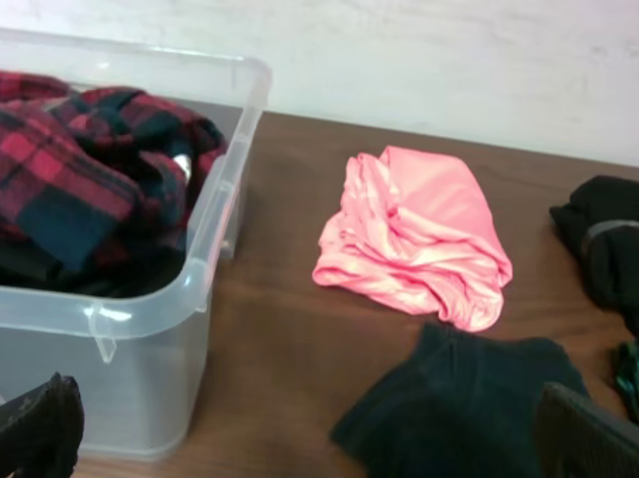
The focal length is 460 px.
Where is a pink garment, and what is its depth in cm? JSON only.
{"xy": [413, 253], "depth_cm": 35.2}
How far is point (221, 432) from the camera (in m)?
0.260
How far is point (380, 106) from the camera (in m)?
0.594
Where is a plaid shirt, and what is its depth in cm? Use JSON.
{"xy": [16, 156], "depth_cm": 21.3}
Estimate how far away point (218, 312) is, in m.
0.329
